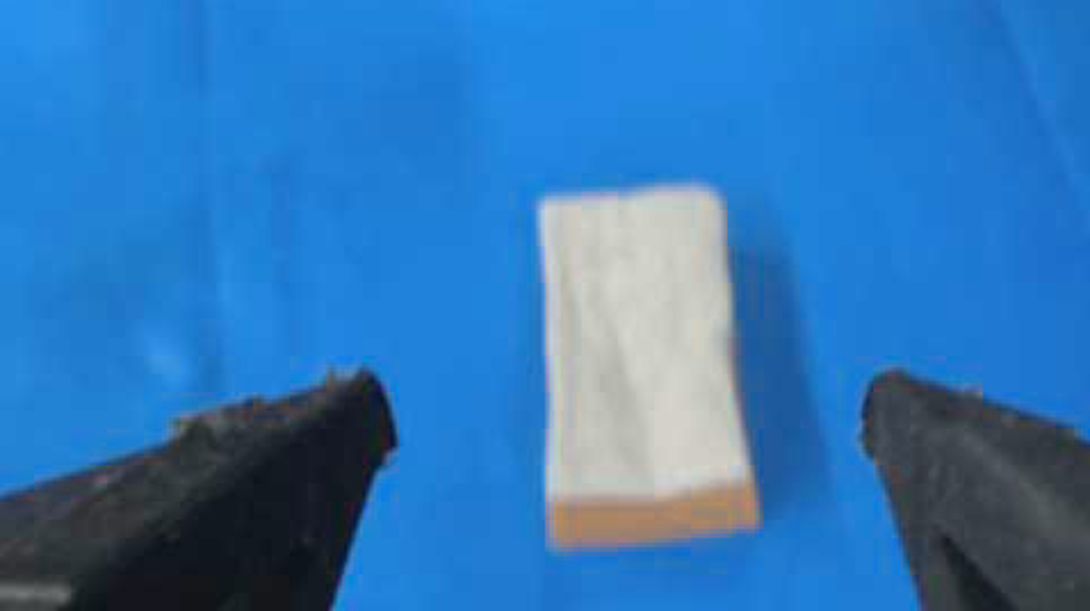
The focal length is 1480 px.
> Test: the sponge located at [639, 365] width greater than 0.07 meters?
No
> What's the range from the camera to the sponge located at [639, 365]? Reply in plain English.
Around 0.428 meters.
